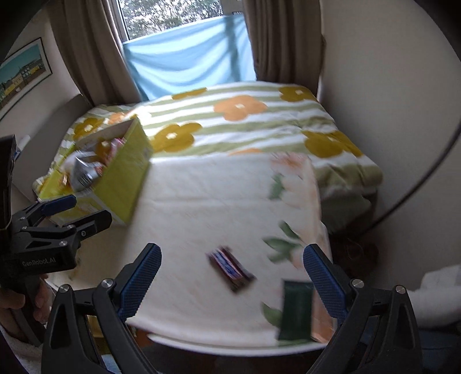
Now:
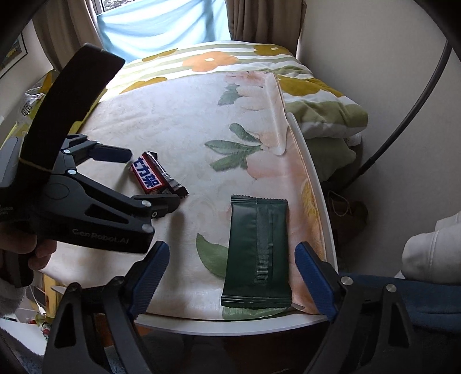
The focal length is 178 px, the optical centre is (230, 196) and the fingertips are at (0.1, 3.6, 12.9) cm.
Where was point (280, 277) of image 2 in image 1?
[308, 324]
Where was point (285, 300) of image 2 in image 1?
[309, 336]
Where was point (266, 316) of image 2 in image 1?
[299, 344]
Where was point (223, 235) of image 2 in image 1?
[278, 303]
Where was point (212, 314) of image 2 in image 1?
[271, 344]
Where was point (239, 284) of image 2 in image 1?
[287, 329]
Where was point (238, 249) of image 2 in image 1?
[288, 311]
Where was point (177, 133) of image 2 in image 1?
[241, 227]
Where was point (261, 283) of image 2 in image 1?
[298, 328]
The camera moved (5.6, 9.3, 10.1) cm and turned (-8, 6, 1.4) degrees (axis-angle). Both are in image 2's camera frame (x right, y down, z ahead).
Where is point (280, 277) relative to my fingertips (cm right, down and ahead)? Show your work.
Match in image 1: (308, 324)
Lens distortion: too large to triangulate
Depth by eye ≈ 12.4 cm
Right of the camera ≈ 3.8 cm
Down from the camera ≈ 6.3 cm
Offset = (right, down, depth) - fingertips = (3.8, 6.3, 12.4) - (0.1, 3.6, 12.9) = (3.7, 2.7, -0.5) cm
Between the fingers? no
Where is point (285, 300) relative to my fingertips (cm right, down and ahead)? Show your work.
Match in image 1: (309, 336)
Lens distortion: too large to triangulate
Depth by eye ≈ 11.4 cm
Right of the camera ≈ 4.2 cm
Down from the camera ≈ 7.9 cm
Offset = (right, down, depth) - fingertips = (4.2, 7.9, 11.4) - (0.1, 3.6, 12.9) = (4.1, 4.3, -1.5) cm
Between the fingers? no
